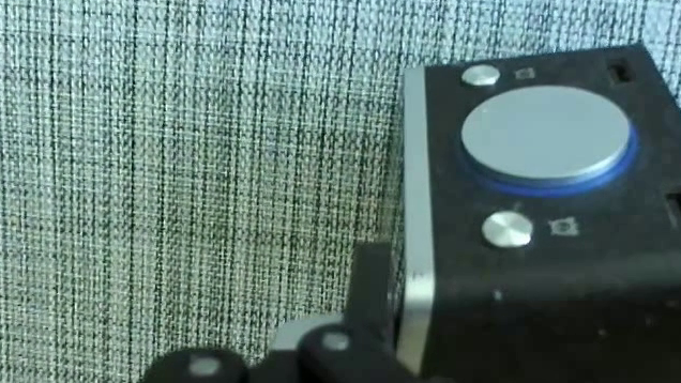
The range from the camera to the round silver knob near x=546, y=133 is 6.7 inches.
The direct distance between the surface at x=382, y=49 and the round silver knob near x=546, y=133 works out to 3.7 inches.
The depth at the surface at x=382, y=49 is 10.0 inches.
